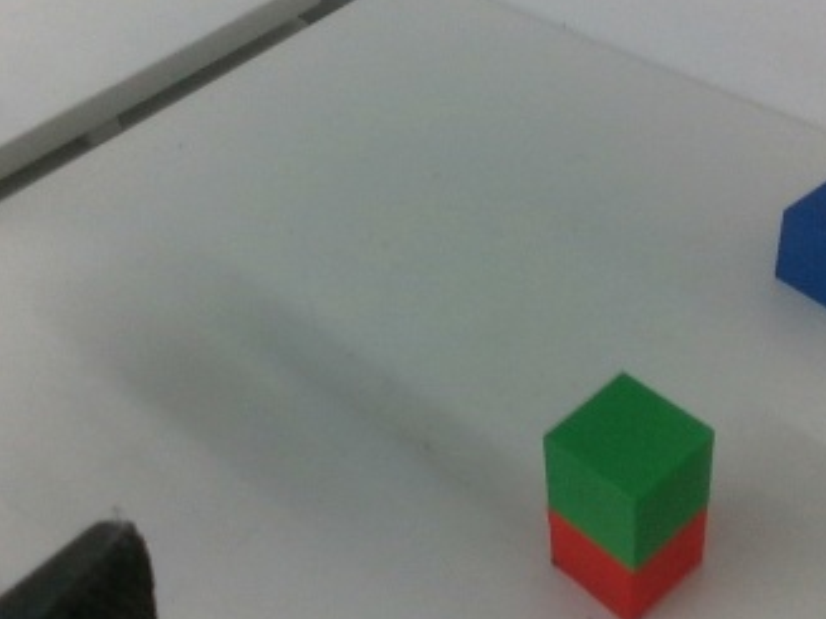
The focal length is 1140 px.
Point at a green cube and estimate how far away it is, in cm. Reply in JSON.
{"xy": [627, 448], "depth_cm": 45.3}
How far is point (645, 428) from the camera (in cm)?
45.9
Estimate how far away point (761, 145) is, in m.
0.752
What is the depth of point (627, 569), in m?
0.475
